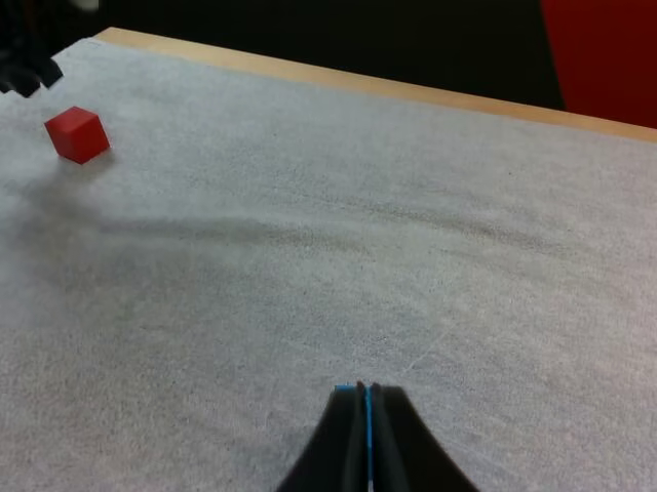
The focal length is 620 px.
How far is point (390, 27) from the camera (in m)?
0.94
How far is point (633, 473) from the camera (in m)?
0.37
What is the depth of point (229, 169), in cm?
61.3
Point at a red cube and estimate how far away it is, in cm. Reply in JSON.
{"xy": [76, 132], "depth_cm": 61.8}
